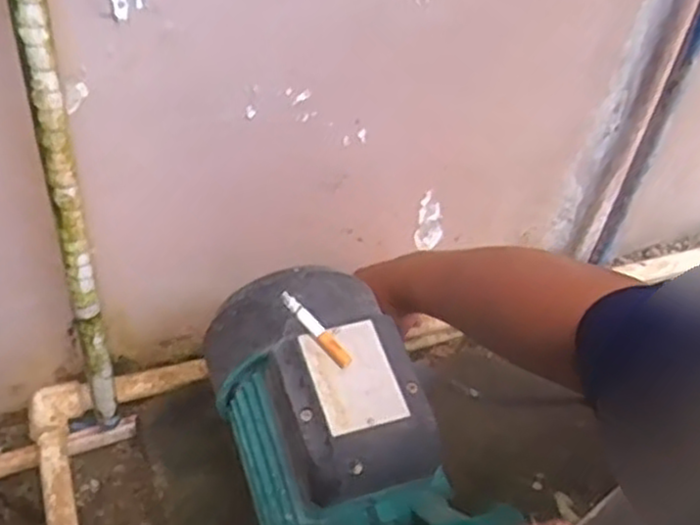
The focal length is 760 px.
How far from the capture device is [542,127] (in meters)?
0.740

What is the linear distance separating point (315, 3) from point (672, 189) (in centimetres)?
59.7

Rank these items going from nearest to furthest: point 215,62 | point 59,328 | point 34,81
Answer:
point 34,81
point 215,62
point 59,328

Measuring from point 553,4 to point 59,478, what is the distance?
1.903 ft

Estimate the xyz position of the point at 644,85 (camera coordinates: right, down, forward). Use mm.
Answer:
(282, -169, 740)

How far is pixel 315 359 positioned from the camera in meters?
0.460

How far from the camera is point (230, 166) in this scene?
0.620 meters

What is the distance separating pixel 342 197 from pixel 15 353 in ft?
1.078

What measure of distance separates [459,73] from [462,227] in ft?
0.602

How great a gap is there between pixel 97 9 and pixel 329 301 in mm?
244

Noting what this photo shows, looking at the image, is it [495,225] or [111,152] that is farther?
[495,225]

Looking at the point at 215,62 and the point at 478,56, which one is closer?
the point at 215,62

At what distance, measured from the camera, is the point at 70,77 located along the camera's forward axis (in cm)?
50.2

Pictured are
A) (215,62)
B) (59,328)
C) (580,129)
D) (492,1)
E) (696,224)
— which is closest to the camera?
(215,62)

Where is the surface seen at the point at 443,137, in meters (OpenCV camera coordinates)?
(0.087, -0.116, 0.713)

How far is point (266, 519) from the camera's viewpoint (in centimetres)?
48.4

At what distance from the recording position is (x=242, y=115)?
1.906 ft

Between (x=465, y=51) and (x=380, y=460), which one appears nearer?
(x=380, y=460)

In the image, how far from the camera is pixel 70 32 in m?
0.481

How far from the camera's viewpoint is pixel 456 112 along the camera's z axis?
2.291 ft

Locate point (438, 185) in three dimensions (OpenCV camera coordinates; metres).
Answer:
(0.086, -0.075, 0.747)

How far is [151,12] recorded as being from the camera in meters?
0.489

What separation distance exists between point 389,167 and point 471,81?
103mm
